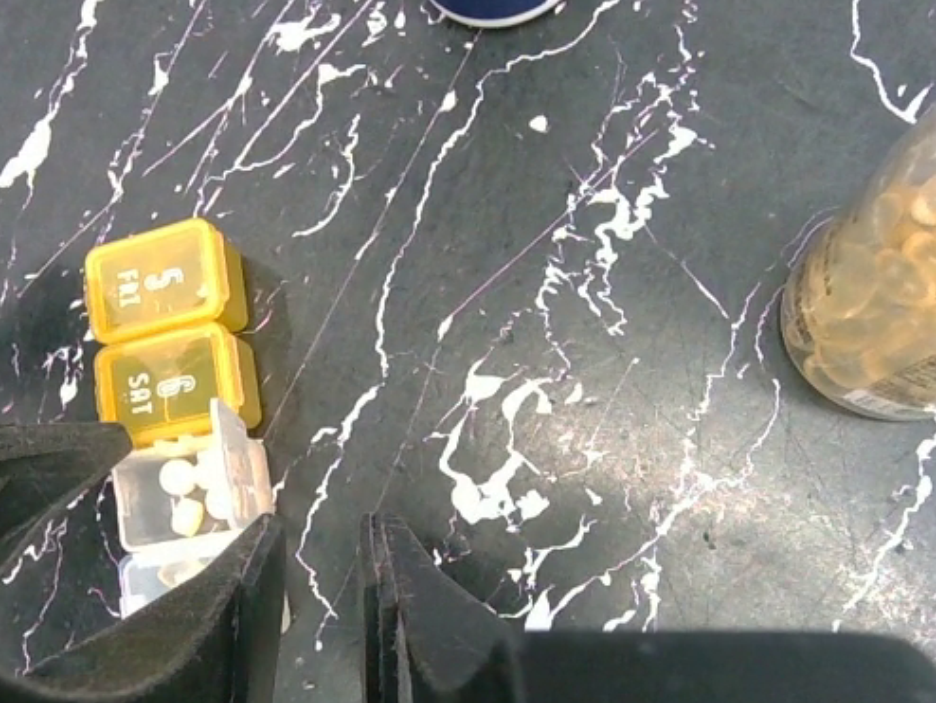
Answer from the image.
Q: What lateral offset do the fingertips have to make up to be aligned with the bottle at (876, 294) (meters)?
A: right: 0.099 m
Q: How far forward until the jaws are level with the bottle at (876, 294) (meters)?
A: 0.019 m
